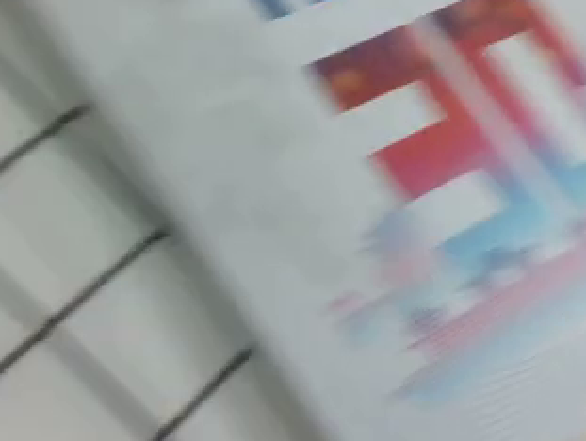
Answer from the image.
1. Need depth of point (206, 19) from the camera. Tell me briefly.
Measured from the camera, point (206, 19) is 384 millimetres away.
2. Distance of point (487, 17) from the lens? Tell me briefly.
Seen from the camera, point (487, 17) lies at a depth of 424 millimetres.
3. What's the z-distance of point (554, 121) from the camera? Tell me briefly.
The estimated depth of point (554, 121) from the camera is 416 millimetres.
